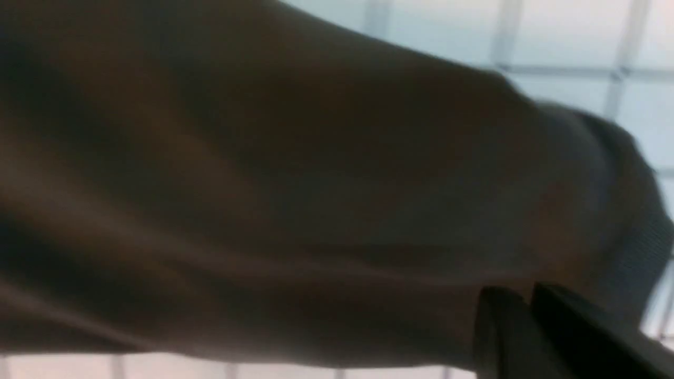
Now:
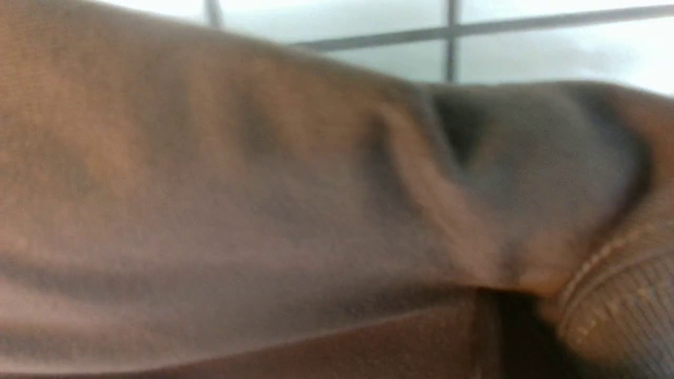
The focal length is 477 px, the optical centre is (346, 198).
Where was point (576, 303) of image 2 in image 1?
on the gripper
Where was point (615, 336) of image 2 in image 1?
on the gripper
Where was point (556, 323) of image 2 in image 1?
on the gripper
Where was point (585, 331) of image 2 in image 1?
on the gripper
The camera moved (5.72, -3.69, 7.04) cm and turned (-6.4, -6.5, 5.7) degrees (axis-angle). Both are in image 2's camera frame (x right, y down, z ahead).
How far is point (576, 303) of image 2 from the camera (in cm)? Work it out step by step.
Match in image 1: it moves with the camera, so can't triangulate
Depth: about 9.9 cm
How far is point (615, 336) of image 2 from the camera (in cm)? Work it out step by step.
Match in image 1: it moves with the camera, so can't triangulate
Depth: about 8.7 cm
